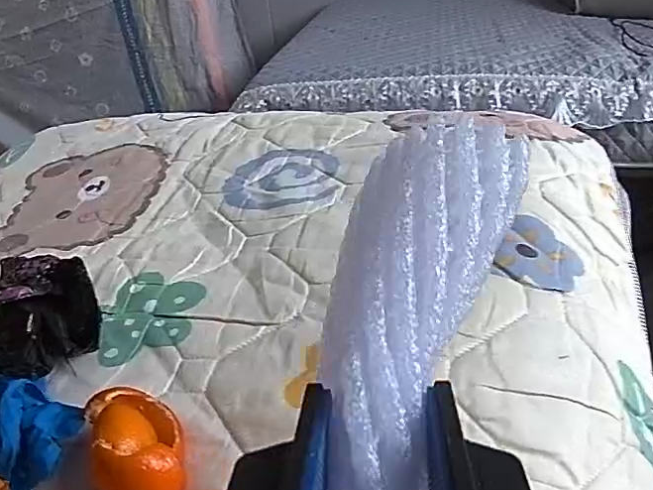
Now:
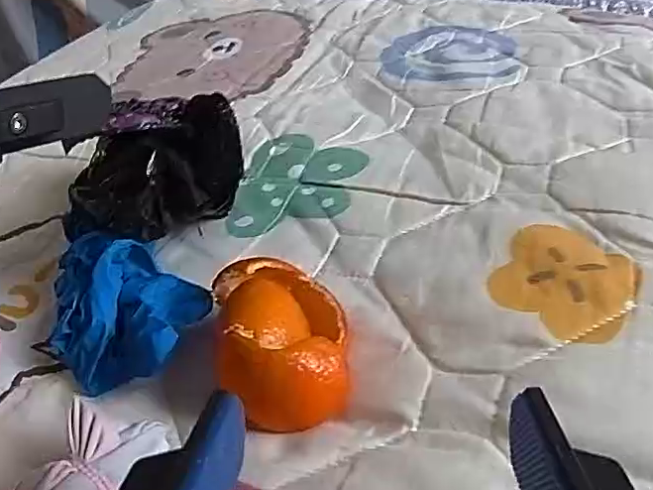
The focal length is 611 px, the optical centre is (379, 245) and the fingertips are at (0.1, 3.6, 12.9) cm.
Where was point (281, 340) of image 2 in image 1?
[132, 448]
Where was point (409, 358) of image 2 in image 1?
[229, 452]
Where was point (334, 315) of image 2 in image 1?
[172, 426]
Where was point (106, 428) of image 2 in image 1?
out of view
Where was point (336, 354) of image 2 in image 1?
[172, 455]
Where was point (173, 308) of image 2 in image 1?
[59, 428]
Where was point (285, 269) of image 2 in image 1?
[135, 394]
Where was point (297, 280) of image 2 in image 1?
[145, 401]
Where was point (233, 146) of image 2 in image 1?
[91, 301]
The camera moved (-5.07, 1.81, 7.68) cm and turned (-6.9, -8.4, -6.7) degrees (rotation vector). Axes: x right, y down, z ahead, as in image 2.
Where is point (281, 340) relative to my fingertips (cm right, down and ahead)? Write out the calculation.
Match in image 1: (132, 448)
Lens distortion: too large to triangulate
Depth by eye ≈ 19.8 cm
Right of the camera = (x - centre x) * depth / focal length = (281 - 379) * 19.8 / 611 = -3.2 cm
Down from the camera = (y - centre y) * depth / focal length = (340 - 245) * 19.8 / 611 = 3.1 cm
From the fingertips = (right, down, depth) - fingertips = (-3.2, 3.1, 19.8) - (0.1, 3.6, 12.9) = (-3.3, -0.5, 6.9) cm
If I closed now, would that point be between the fingertips? no
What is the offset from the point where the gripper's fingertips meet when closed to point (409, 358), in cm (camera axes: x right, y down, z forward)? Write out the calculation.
Match in image 1: (229, 452)
Lens distortion: too large to triangulate
Depth by eye ≈ 21.6 cm
Right of the camera = (x - centre x) * depth / focal length = (409 - 379) * 21.6 / 611 = 1.1 cm
Down from the camera = (y - centre y) * depth / focal length = (358 - 245) * 21.6 / 611 = 4.0 cm
From the fingertips = (right, down, depth) - fingertips = (1.1, 4.0, 21.6) - (0.1, 3.6, 12.9) = (1.0, 0.4, 8.7) cm
If I closed now, would that point be between the fingertips? no
